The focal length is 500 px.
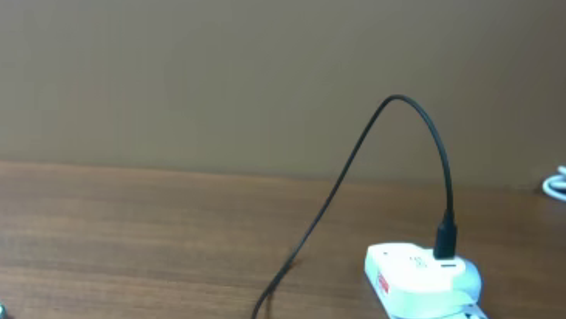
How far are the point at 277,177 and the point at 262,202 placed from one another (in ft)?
0.245

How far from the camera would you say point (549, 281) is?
1.512 ft

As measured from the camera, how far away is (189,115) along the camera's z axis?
62.1 cm

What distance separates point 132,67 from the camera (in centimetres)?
60.0

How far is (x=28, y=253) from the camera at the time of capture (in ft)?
1.469

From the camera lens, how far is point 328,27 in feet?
1.903

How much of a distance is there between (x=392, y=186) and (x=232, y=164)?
0.202 m

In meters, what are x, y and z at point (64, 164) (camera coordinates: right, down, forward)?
(-0.287, 0.007, 0.639)

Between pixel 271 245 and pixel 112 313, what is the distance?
168 mm

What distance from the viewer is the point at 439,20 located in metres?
0.577

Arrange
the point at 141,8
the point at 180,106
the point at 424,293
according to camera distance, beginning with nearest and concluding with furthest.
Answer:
the point at 424,293, the point at 141,8, the point at 180,106

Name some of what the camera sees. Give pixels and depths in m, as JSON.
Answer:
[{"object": "charger", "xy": [426, 282], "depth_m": 0.349}, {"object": "socket", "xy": [441, 318], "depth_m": 0.356}]

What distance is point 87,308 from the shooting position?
1.251ft

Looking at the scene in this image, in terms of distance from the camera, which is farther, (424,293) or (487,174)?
(487,174)

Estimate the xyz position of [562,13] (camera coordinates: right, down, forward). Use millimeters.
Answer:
(302, -158, 573)

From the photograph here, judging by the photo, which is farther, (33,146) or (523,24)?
(33,146)

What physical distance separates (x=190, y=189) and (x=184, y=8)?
20.8cm

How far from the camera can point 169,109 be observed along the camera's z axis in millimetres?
618
